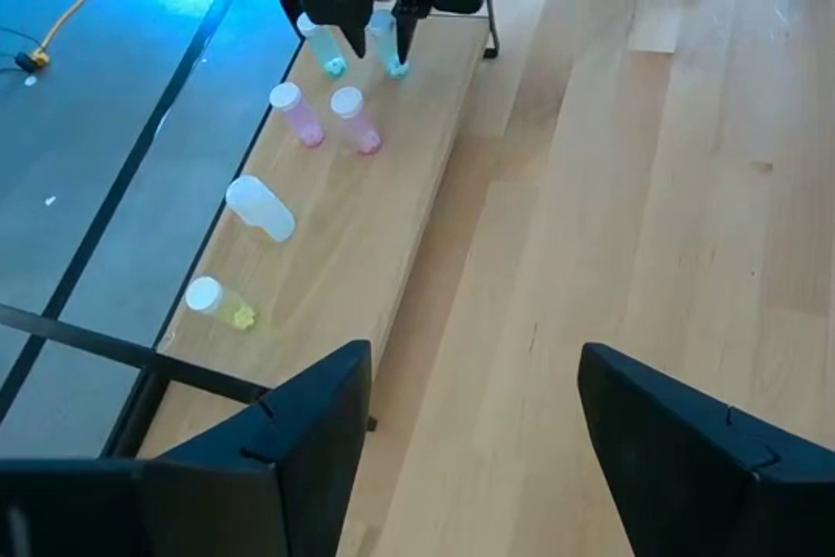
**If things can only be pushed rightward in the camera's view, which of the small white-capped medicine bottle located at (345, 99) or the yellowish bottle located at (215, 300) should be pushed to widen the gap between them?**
The small white-capped medicine bottle

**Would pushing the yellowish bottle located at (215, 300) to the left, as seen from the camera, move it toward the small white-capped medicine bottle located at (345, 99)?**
No

